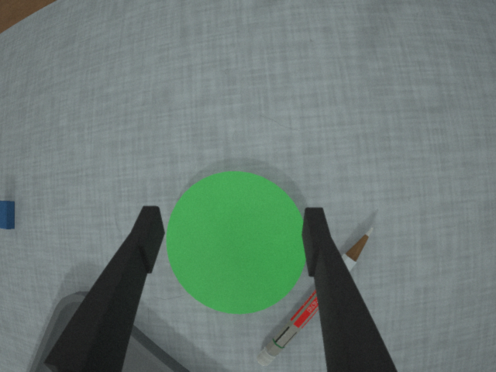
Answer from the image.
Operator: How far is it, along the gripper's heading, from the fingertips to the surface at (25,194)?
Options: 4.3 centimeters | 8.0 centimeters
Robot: 8.0 centimeters
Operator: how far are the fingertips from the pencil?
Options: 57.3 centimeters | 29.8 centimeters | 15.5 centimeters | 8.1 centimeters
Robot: 8.1 centimeters
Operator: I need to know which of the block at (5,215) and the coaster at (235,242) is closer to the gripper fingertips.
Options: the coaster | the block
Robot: the coaster
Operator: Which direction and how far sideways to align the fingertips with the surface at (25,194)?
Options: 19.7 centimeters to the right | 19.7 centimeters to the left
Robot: 19.7 centimeters to the left
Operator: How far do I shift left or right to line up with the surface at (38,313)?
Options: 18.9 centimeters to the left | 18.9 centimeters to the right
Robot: 18.9 centimeters to the left
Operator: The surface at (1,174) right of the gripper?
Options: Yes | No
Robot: No
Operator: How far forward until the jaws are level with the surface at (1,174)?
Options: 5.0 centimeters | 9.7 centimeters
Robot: 9.7 centimeters
